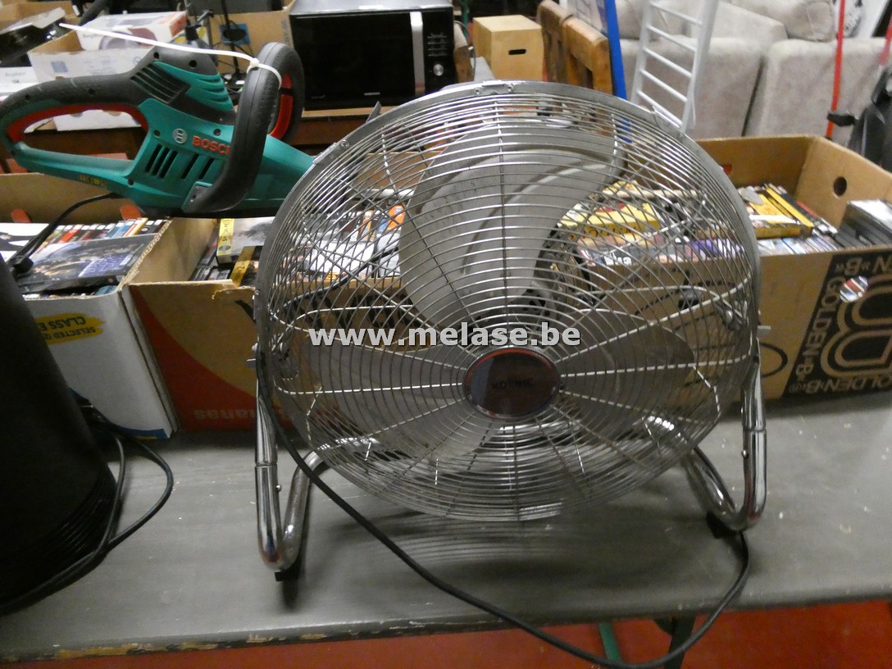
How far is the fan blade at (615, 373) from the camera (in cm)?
66.9
